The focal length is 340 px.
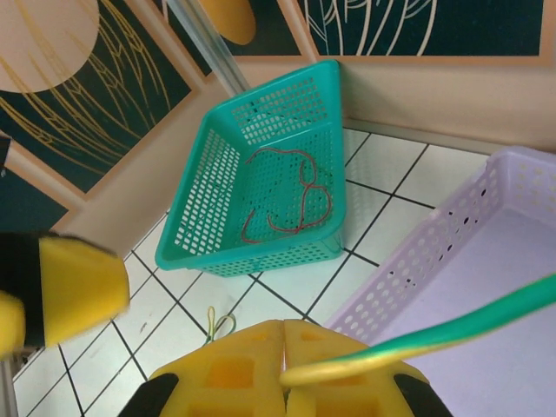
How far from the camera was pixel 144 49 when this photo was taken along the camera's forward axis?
0.66 meters

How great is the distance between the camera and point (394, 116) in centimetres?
54.9

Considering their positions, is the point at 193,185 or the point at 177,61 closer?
the point at 193,185

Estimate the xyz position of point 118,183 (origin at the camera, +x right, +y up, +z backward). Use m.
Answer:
(-0.327, 0.058, -0.703)

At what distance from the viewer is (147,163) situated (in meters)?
0.73

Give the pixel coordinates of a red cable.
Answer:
(306, 197)

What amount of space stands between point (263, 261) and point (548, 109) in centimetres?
37.1

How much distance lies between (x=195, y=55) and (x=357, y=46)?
38.4cm

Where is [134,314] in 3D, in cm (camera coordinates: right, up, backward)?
(-23.7, -16.8, -56.3)

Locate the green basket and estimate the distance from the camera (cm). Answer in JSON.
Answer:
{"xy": [208, 201], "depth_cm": 55.8}

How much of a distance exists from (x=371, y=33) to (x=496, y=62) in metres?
0.16

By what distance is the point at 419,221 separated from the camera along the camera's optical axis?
42.4cm

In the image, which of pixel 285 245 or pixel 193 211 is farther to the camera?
pixel 193 211

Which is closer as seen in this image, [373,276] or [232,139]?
[373,276]

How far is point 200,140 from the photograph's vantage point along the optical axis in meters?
0.59

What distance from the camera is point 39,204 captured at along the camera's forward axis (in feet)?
2.05

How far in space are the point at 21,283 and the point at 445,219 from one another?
1.111ft

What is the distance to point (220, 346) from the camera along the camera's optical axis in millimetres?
75

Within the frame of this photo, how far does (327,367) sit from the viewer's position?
6.4 cm
